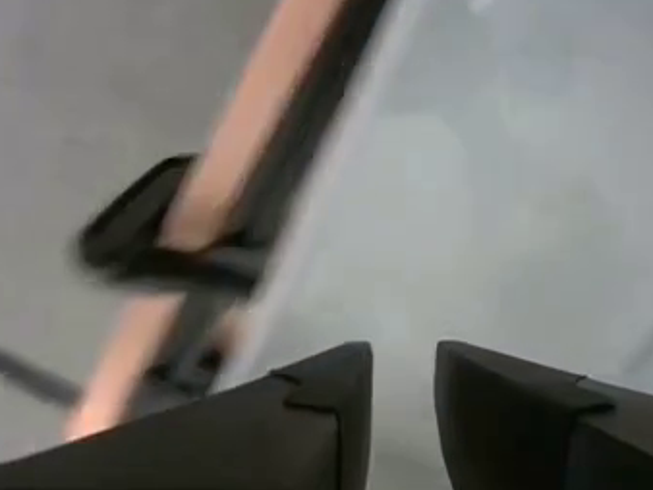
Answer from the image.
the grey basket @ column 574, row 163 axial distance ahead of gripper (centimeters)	14.1
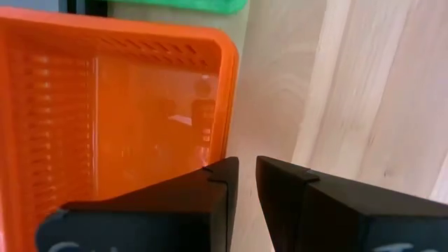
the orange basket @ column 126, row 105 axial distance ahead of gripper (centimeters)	7.0
